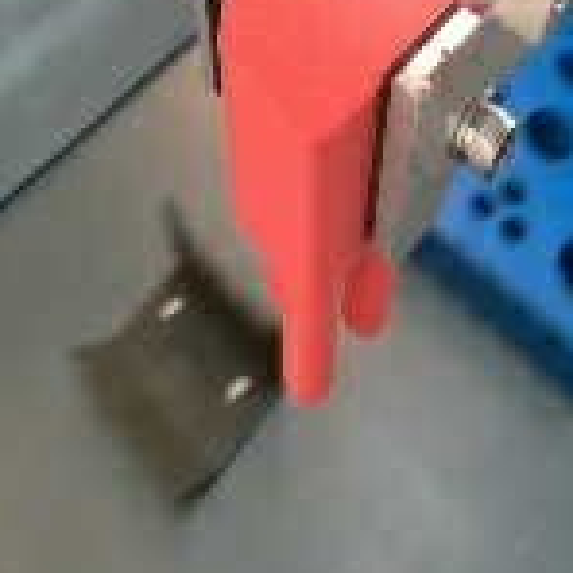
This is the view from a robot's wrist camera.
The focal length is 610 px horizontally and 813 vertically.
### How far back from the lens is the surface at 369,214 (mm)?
135 mm

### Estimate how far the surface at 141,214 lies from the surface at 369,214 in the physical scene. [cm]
42.5 cm

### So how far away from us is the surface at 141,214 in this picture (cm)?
53.2 cm

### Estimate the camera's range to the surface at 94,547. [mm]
426 mm

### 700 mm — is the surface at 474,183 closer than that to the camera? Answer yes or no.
yes

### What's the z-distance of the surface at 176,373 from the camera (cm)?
46.6 cm

